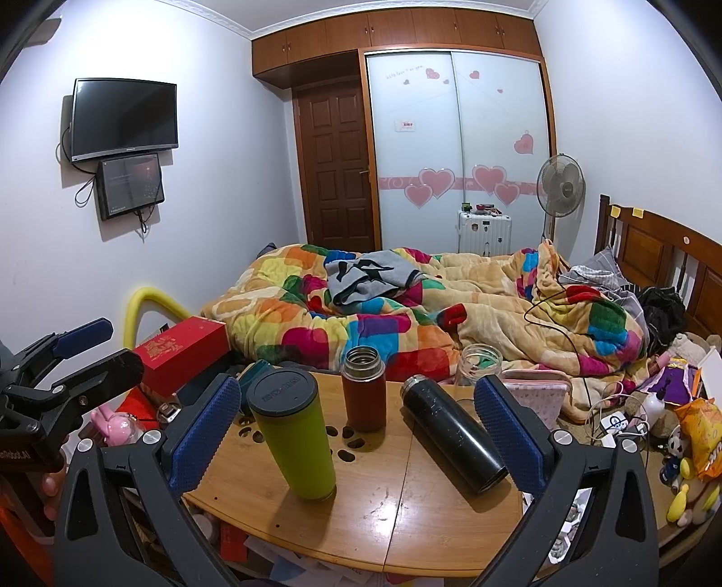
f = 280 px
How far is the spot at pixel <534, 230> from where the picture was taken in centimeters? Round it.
It's 191 cm away.
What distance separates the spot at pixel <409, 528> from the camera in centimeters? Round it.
Close to 24 cm.
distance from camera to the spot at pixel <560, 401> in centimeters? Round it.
Looks like 46 cm.
